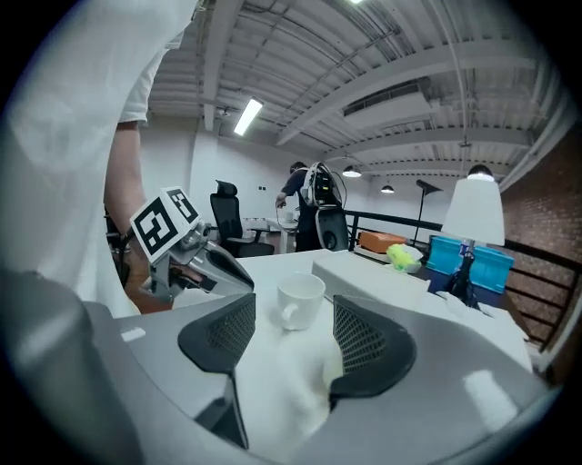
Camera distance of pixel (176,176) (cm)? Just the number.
259

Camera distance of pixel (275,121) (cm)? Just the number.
278

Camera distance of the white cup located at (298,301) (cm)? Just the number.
18

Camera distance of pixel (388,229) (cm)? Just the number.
401

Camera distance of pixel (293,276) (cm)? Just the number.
23

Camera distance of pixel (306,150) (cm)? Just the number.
405

